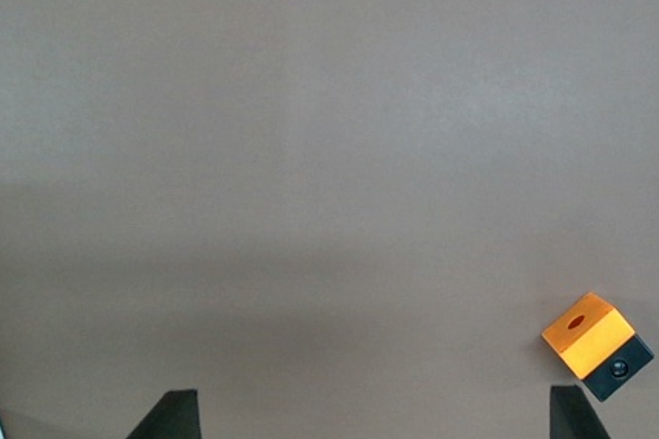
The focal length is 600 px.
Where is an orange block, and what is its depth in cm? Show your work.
Location: (590, 331)
Edges: (560, 358), (616, 309)
Apparent size = sqrt((616 - 560)**2 + (358 - 309)**2) = 74 px
Physical size ~ 7.1 cm
Depth = focal length * physical size / apparent size = 600 * 7.1 / 74 = 57.6 cm
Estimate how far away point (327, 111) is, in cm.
62.9
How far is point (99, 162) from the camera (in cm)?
62.2
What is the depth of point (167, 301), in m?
0.630
